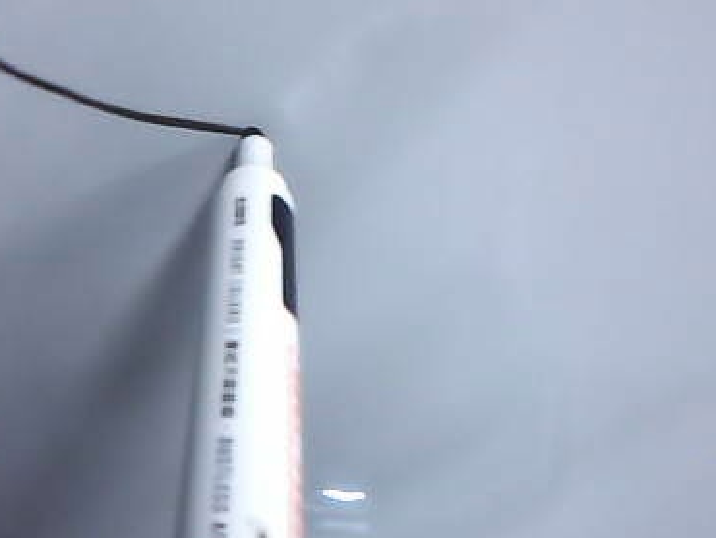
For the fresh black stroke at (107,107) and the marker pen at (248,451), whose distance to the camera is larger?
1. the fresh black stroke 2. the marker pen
1. the fresh black stroke
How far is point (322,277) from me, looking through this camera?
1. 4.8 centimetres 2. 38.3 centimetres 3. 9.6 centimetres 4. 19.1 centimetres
4. 19.1 centimetres
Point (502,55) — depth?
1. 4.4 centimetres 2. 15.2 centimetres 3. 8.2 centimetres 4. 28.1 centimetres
2. 15.2 centimetres
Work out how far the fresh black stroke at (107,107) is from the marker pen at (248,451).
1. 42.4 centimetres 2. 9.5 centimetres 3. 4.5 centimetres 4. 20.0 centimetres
2. 9.5 centimetres
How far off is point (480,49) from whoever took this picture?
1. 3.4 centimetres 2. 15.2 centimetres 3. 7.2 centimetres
2. 15.2 centimetres
